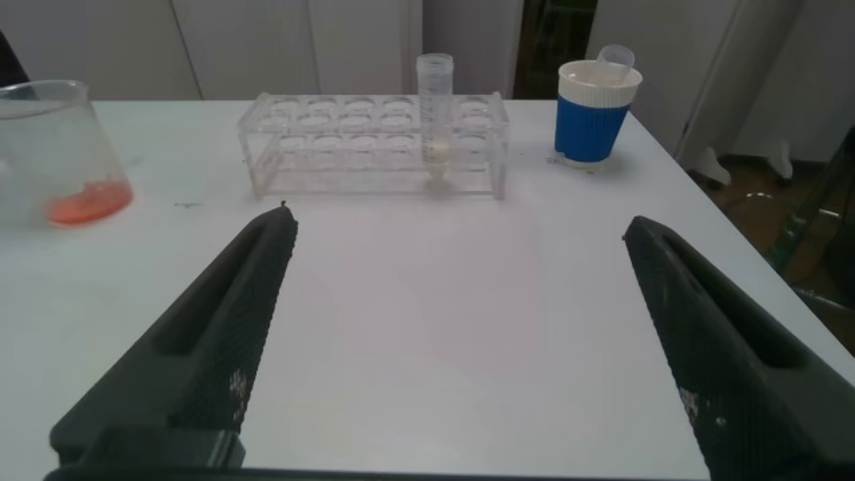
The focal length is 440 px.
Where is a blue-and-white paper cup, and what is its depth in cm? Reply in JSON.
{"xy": [592, 104], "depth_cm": 40.7}
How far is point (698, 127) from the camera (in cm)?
153.5
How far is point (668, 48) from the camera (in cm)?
139.0
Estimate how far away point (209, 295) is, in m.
0.089
